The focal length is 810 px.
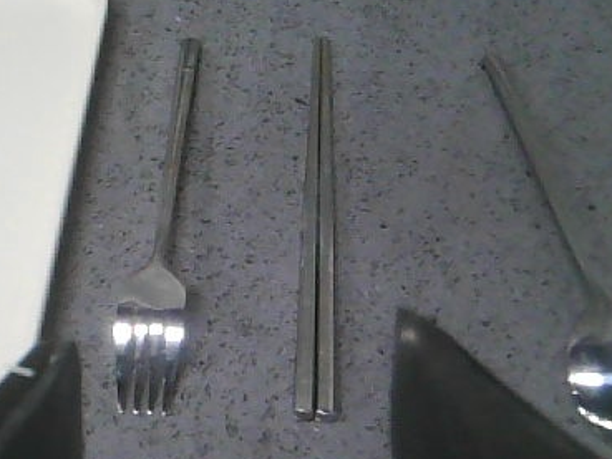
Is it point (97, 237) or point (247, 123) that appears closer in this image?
point (97, 237)

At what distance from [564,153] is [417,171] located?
0.063 m

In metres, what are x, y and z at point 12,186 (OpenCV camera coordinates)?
(-0.119, -0.017, 0.323)

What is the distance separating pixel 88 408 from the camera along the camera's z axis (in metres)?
0.273

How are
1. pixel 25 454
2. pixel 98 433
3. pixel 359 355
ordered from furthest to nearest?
1. pixel 359 355
2. pixel 98 433
3. pixel 25 454

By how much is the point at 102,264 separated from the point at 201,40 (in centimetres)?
13.2

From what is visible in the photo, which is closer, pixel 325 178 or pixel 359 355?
pixel 359 355

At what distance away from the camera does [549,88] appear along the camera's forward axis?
37.4 centimetres

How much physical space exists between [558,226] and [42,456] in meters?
0.267

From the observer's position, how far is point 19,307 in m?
0.291

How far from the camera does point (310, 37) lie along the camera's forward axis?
38.6 cm

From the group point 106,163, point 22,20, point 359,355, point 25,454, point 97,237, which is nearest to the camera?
point 25,454

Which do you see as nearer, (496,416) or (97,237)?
(496,416)

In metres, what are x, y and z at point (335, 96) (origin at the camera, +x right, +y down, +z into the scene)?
(0.013, -0.059, 0.364)

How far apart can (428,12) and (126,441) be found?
250mm

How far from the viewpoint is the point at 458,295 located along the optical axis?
30.8 centimetres

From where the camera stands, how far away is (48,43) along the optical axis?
1.222 ft

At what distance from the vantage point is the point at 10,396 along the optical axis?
93mm

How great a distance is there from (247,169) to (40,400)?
9.76 inches

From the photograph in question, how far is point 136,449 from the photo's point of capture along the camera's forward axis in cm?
26.6

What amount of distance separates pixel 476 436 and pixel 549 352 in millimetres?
220

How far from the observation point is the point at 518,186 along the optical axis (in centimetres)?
34.0

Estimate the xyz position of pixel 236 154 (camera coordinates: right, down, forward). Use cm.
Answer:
(-2.9, -3.1, 34.1)
